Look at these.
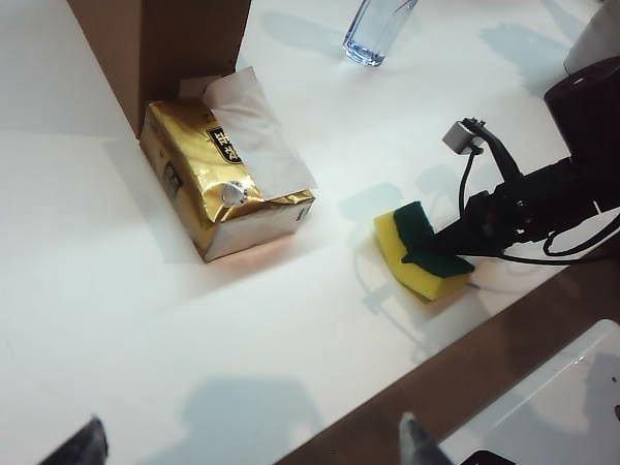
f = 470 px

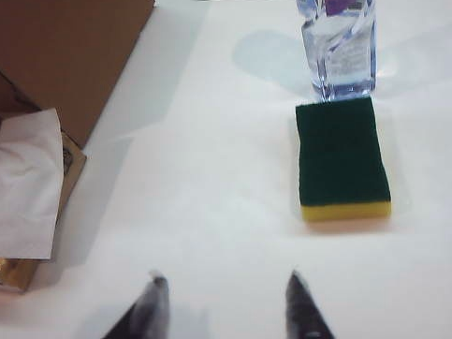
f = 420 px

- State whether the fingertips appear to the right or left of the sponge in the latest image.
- left
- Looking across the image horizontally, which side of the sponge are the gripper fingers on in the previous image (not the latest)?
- left
